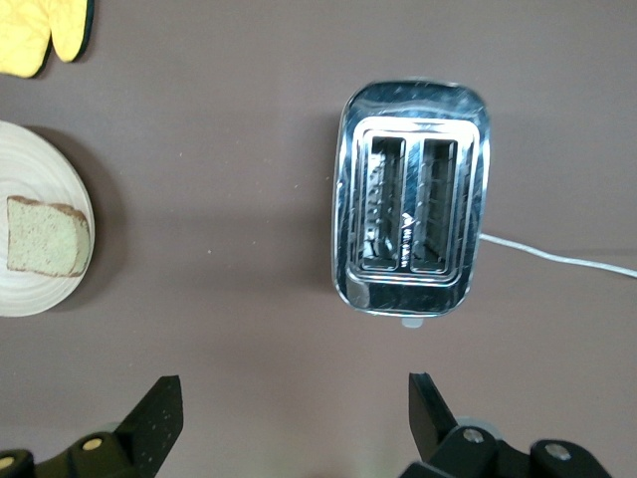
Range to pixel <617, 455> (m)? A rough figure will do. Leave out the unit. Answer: 0.63
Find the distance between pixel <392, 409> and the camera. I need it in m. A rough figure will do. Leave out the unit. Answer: 0.64
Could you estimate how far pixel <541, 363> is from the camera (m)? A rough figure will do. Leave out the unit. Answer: 0.61
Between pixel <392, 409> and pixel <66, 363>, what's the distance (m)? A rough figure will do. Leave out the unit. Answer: 0.57
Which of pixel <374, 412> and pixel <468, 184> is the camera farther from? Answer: pixel <374, 412>
